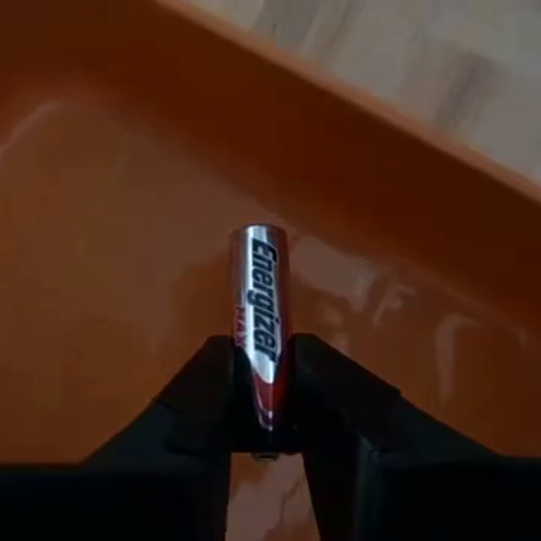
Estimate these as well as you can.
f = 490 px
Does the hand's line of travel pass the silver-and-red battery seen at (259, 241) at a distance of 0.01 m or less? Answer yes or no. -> No
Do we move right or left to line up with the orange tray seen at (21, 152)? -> Measured against the claw, the orange tray lies left.
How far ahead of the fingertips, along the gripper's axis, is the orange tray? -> The fingertips would come level with the orange tray after a forward move of 0.050 m.
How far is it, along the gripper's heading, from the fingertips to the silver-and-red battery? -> Looking down the gripper's axis, the fingertips are behind the silver-and-red battery by 0.007 m.
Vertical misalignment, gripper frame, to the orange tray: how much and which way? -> The up/down offset of the orange tray from the tool axis, in the gripper's own frame, is 0.041 m up.
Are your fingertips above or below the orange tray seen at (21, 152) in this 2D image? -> The fingertips appear below the orange tray seen at (21, 152) in the 2D image.
